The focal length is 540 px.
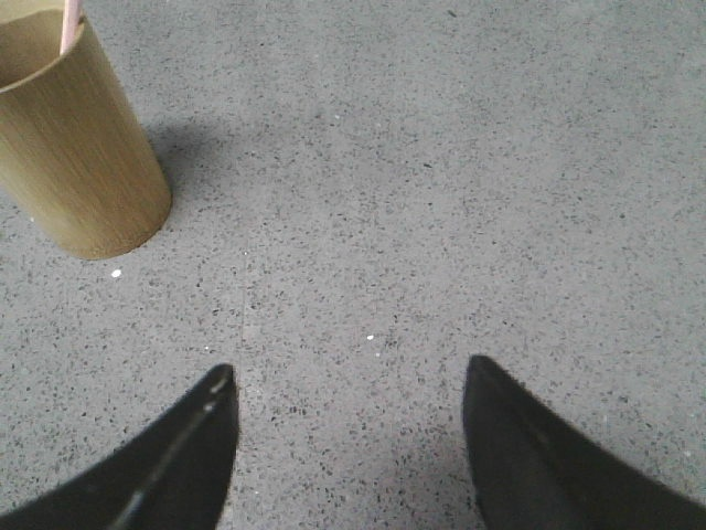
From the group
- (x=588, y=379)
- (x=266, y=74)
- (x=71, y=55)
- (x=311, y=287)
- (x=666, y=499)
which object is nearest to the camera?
(x=666, y=499)

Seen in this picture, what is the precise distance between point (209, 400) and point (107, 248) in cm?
26.8

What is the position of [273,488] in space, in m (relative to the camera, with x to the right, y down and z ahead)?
(-0.036, 0.113, 0.261)

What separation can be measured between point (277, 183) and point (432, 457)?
0.20 m

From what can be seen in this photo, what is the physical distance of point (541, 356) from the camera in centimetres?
29.1

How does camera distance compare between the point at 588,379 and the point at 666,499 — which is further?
the point at 588,379

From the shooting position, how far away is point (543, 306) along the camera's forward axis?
30.7cm

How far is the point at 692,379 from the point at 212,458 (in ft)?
0.90

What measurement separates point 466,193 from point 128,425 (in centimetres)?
24.0

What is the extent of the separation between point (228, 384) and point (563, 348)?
0.24 metres

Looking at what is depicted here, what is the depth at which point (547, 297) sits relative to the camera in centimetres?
31.0

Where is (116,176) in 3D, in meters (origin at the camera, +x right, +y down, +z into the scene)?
(-0.127, -0.042, 0.299)

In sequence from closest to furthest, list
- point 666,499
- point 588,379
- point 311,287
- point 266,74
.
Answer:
point 666,499 → point 588,379 → point 311,287 → point 266,74

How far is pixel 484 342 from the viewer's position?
297 millimetres

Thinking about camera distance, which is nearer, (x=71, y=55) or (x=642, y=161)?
(x=71, y=55)

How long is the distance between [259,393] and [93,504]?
226mm

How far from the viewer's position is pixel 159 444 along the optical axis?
81mm

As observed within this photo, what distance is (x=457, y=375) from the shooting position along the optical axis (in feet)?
0.94

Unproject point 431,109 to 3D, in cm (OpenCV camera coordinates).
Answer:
(6.1, -10.5, 40.2)

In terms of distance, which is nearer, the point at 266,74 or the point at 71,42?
the point at 71,42

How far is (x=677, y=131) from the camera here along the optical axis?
377 millimetres

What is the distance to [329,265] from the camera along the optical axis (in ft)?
1.08

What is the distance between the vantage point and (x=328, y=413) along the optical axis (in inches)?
11.00
